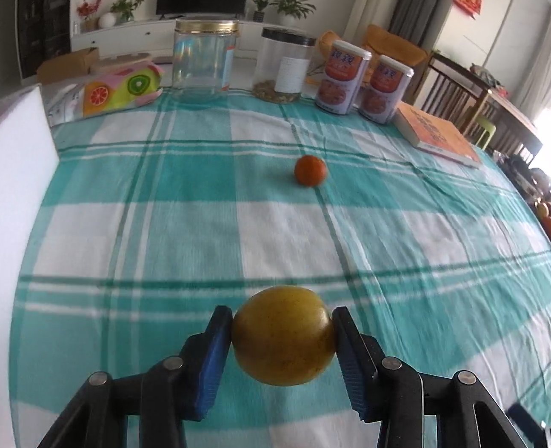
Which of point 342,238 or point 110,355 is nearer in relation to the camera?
point 110,355

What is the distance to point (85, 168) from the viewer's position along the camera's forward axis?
0.22m

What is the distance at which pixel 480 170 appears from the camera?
1.441 feet

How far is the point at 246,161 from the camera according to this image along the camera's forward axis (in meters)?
0.26

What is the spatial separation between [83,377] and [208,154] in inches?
9.07

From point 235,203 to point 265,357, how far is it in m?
0.15

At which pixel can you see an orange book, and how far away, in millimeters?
[437, 136], 406 millimeters

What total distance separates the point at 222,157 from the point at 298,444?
0.840 ft

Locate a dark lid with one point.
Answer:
(288, 35)

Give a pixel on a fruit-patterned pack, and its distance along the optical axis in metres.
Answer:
(122, 89), 0.283 metres

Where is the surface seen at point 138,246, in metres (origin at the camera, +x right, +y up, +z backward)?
(-0.103, -0.015, -0.177)

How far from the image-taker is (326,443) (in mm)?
113

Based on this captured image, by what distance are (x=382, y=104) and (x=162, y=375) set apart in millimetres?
462

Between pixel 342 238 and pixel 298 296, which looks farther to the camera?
pixel 342 238

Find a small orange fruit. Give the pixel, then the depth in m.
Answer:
(311, 171), 0.244 m

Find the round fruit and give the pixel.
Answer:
[284,336]

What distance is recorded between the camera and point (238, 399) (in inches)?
4.92

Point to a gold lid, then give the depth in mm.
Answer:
[206,27], 264 mm

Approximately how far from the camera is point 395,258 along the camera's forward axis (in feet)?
0.71

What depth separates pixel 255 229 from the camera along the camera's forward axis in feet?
0.69

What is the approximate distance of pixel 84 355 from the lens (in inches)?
4.59

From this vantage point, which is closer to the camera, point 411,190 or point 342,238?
point 342,238

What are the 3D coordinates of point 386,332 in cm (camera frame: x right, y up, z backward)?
(8.2, -7.8, -16.8)
